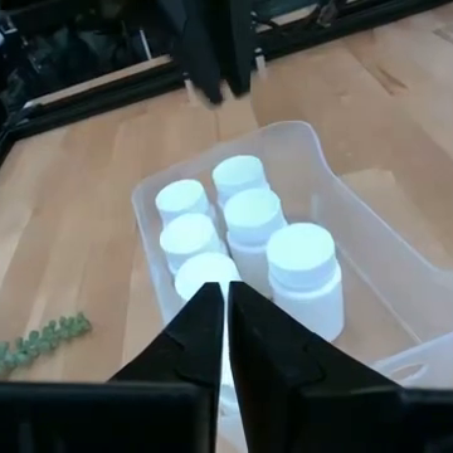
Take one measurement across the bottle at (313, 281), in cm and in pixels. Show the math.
True size: about 3.8 cm
Endpoints: (271, 286), (341, 279)
Size in the image = sqrt((341 - 271)^2 + (286 - 279)^2) = 70 px
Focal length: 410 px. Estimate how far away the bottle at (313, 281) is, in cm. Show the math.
Distance from the camera = focal length * true size / size in the image = 410 * 3.8 / 70 = 22.3 cm
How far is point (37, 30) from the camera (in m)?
0.962
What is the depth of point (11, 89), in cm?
231.8
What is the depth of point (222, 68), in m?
0.198
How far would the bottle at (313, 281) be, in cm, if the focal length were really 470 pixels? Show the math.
Distance from the camera = focal length * true size / size in the image = 470 * 3.8 / 70 = 25.5 cm
